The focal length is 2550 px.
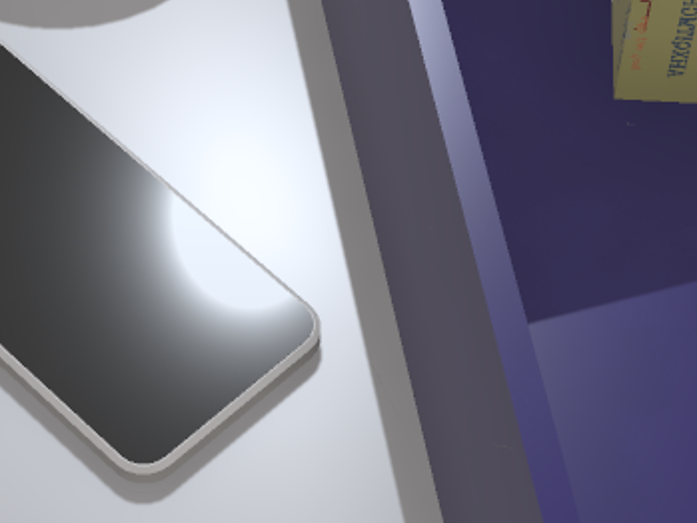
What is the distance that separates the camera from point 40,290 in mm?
678

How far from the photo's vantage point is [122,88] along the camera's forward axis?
726 millimetres

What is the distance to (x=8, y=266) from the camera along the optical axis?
2.238 feet

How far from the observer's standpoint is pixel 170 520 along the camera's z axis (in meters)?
0.651

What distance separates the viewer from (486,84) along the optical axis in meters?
0.727

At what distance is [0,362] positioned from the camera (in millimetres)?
671

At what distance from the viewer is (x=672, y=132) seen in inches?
28.34

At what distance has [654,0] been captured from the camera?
0.688 meters

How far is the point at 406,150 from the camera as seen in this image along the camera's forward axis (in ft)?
2.058
